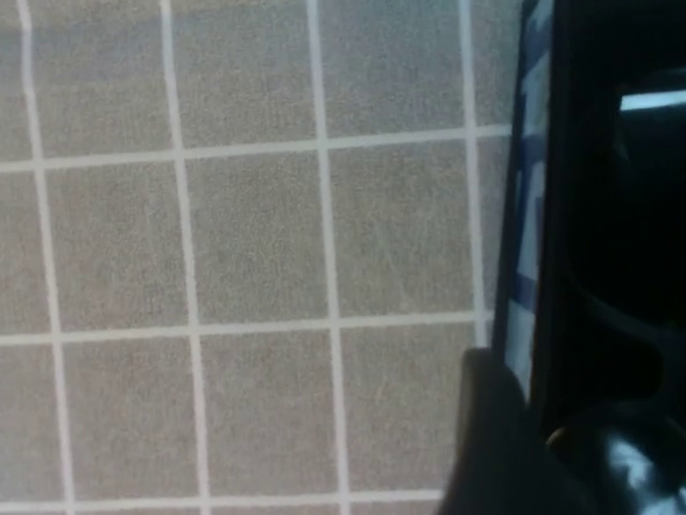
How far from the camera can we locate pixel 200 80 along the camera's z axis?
18.5 cm

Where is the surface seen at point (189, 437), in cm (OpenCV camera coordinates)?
(-4.3, 5.0, 19.4)

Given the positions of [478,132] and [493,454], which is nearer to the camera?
[493,454]

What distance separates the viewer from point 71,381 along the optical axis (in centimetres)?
19.6

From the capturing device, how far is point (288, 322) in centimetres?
18.7

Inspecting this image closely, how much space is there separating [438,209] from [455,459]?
67 millimetres

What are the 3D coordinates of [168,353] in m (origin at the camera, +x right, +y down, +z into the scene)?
(-0.048, 0.026, 0.192)

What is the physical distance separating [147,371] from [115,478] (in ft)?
0.105

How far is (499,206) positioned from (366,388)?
0.195 feet

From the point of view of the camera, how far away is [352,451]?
189 millimetres

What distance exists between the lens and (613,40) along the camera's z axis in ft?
0.547

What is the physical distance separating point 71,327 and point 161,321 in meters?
0.025

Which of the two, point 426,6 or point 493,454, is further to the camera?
point 426,6

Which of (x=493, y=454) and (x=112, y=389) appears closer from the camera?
(x=493, y=454)

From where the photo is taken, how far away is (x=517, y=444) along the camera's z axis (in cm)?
8.4

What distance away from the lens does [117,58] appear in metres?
0.187

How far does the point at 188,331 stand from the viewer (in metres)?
0.191

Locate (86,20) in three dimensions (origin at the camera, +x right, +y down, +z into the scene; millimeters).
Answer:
(-68, -63, 187)

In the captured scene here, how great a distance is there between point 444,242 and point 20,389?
0.408ft

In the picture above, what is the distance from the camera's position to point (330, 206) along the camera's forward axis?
0.183 m
